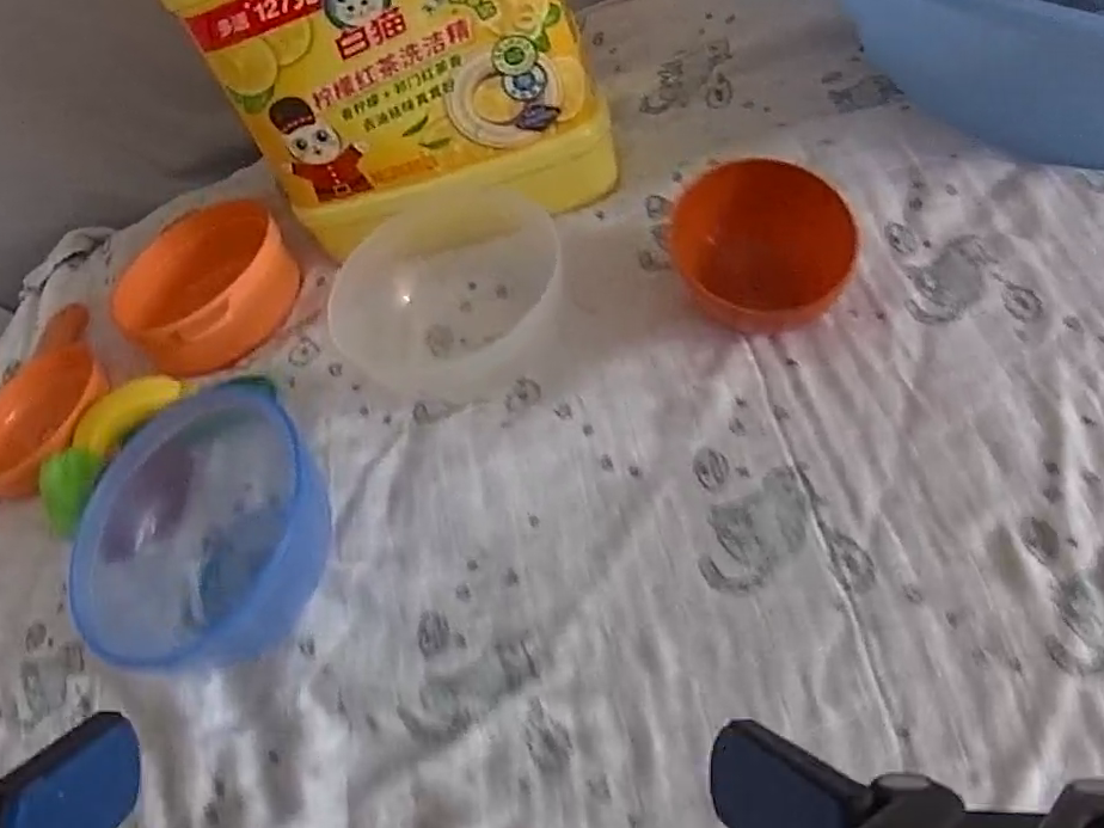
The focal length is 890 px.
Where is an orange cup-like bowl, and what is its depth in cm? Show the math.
Location: (192, 275)
Endpoints: (140, 346), (280, 230)
Size in pixels = √((280 - 140)² + (346 - 230)²) = 182 px
Actual size ≈ 8.3 cm
Depth = focal length × actual size / size in pixels = 890 × 8.3 / 182 = 40.6 cm
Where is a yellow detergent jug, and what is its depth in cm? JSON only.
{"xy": [372, 0], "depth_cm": 29.4}
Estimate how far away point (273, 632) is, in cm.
29.0
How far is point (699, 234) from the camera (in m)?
0.294
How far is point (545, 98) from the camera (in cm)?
33.0
